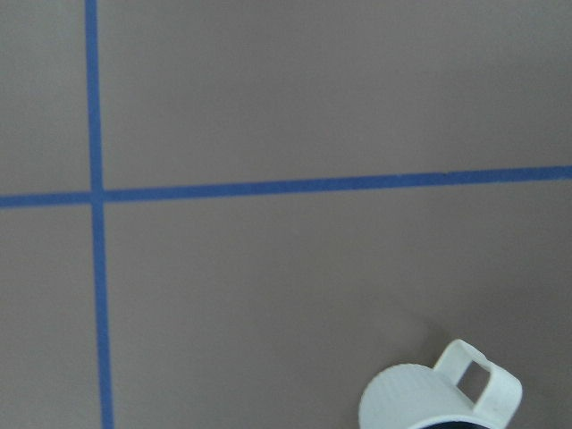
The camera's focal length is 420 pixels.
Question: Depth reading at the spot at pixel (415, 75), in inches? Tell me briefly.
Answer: The range from the camera to the spot at pixel (415, 75) is 14.3 inches.

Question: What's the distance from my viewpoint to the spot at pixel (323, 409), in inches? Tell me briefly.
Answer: The depth of the spot at pixel (323, 409) is 13.8 inches.

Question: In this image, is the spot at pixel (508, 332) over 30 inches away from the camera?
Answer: Nope

